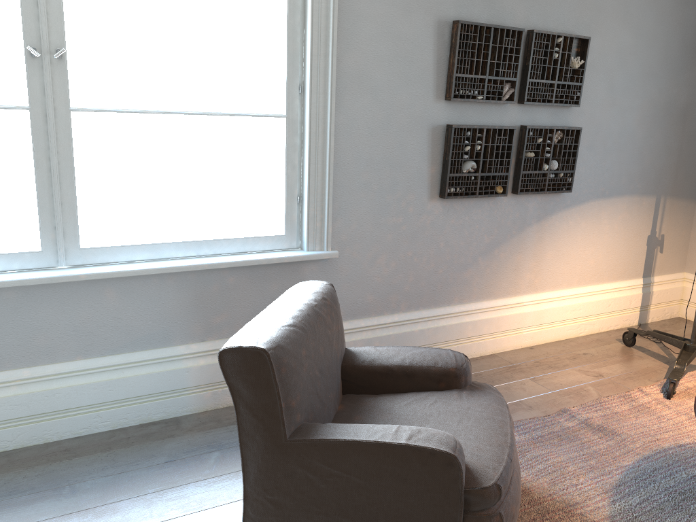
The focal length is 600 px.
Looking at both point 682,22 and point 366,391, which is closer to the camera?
point 366,391

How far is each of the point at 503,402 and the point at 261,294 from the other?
1.36m

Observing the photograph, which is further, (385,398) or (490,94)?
(490,94)

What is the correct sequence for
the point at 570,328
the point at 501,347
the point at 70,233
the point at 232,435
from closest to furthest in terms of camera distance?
the point at 70,233 → the point at 232,435 → the point at 501,347 → the point at 570,328

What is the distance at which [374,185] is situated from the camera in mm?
3255

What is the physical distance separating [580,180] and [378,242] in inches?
61.6

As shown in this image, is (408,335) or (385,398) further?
(408,335)

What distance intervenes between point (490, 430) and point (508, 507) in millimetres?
264

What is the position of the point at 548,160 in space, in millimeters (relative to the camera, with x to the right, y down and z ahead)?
(1244, -601, 3734)

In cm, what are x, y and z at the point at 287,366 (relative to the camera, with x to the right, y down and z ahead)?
(-19, 34, 186)

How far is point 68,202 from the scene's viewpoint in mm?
2599

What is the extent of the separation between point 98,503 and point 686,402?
2.94 meters

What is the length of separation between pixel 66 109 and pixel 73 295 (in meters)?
0.80

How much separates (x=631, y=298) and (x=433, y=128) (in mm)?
2213

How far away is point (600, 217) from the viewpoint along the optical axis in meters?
4.16

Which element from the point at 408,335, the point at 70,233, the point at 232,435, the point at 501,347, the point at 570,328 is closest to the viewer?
the point at 70,233

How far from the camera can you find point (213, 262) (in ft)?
9.38

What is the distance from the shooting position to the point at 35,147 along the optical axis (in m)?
2.49

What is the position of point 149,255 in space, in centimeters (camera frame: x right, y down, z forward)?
(-93, -1, 281)

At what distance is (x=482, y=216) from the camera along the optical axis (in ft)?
12.0

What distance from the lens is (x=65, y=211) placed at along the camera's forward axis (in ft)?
8.53

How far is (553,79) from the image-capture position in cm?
363

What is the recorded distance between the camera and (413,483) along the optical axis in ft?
5.81
